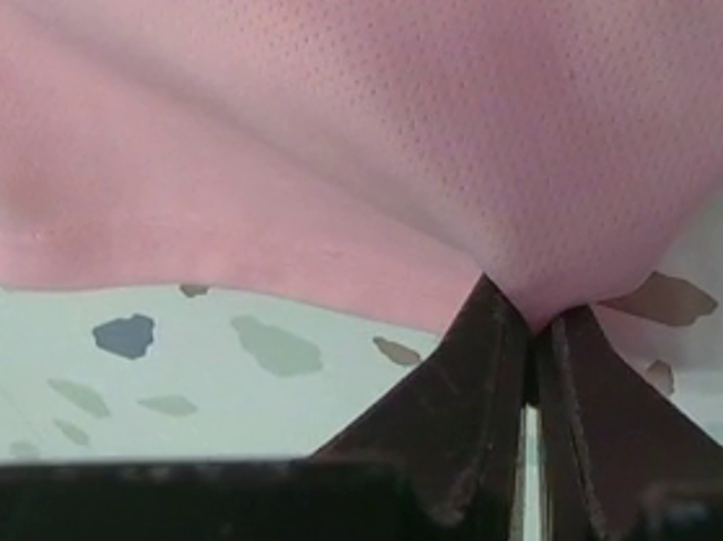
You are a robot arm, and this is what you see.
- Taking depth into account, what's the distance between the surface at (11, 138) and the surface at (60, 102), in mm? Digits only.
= 12
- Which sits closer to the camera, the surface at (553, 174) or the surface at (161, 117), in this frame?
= surface at (553, 174)
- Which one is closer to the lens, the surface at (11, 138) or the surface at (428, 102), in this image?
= surface at (428, 102)
